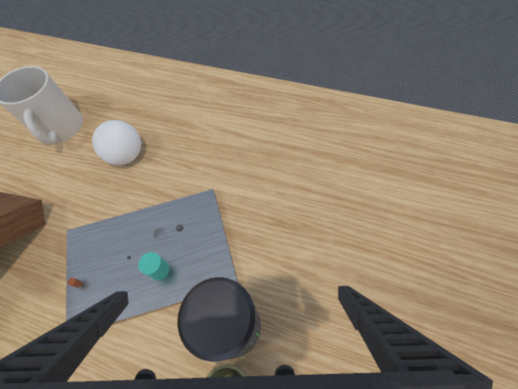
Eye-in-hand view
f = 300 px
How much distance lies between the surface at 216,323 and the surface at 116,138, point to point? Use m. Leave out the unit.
0.305

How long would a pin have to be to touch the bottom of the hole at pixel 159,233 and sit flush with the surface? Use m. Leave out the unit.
0.006

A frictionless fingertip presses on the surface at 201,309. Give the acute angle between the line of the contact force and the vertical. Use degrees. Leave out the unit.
0

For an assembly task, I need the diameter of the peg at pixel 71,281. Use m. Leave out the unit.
0.009

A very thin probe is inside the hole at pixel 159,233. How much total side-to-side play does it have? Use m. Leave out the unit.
0.017

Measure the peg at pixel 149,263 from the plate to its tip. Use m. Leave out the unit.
0.033

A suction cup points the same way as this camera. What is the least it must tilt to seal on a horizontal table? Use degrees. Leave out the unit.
28

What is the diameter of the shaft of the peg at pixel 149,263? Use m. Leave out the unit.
0.026

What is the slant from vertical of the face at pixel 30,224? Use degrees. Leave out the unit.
0

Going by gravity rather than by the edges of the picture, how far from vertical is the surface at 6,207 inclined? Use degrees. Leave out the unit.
47

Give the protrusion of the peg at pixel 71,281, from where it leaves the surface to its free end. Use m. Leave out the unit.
0.015

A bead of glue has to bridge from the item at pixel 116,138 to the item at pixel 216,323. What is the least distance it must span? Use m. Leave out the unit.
0.247

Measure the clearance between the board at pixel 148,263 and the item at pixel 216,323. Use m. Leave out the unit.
0.011

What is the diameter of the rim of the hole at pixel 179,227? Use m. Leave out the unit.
0.011

